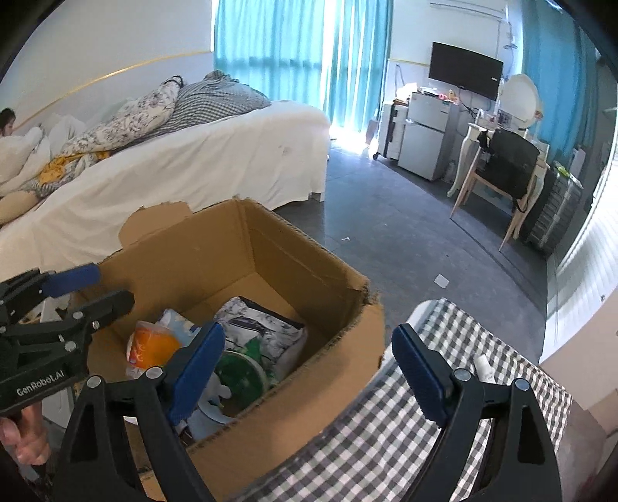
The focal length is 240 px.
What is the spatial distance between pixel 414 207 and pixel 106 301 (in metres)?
1.78

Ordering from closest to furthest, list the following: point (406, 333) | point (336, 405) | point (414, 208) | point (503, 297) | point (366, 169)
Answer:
point (406, 333)
point (336, 405)
point (503, 297)
point (414, 208)
point (366, 169)

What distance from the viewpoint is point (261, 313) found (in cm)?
30.0

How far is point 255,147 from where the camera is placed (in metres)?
0.99

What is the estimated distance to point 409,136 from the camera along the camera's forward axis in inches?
73.47

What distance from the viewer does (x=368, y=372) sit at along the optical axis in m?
0.23

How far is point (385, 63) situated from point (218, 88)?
80.19 inches

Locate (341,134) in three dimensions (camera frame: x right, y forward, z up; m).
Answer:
(0.443, 2.877, 1.683)

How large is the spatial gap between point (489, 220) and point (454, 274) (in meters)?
0.94

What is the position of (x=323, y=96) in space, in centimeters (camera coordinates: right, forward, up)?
(20.7, 278.0, 227.9)

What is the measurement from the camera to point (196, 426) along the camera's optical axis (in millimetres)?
201

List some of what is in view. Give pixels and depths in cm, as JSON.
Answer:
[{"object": "checked cloth", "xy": [386, 436], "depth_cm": 19.3}]

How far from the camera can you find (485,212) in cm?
164.2

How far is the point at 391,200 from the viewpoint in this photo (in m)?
1.64

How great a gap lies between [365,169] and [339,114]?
1.41 meters

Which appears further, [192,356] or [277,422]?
[277,422]

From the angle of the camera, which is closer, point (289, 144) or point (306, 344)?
point (306, 344)

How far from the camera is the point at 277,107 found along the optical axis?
3.917 ft
